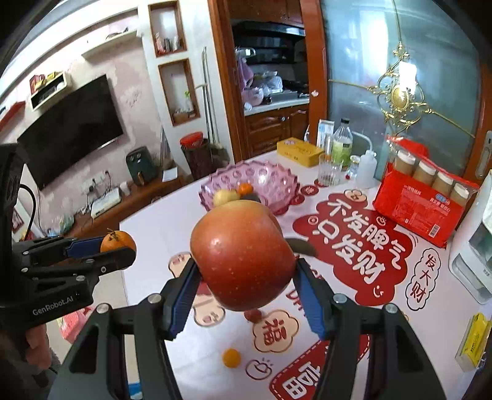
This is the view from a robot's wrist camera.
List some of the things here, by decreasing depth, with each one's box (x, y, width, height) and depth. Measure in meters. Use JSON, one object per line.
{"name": "black air fryer", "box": [126, 146, 32, 40], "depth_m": 1.383}
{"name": "yellow box", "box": [277, 137, 46, 30], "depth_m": 0.653}
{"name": "clear drinking glass", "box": [318, 153, 25, 33], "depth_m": 0.575}
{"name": "pink glass fruit bowl", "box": [199, 161, 98, 52], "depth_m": 0.565}
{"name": "clear plastic bottle", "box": [331, 118, 22, 48], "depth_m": 0.564}
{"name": "small orange fruit", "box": [237, 182, 16, 14], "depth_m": 0.554}
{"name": "white squeeze bottle", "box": [356, 150, 21, 39], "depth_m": 0.509}
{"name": "small orange fruit", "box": [222, 348, 19, 20], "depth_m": 0.243}
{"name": "small orange fruit", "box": [100, 230, 37, 23], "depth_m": 0.139}

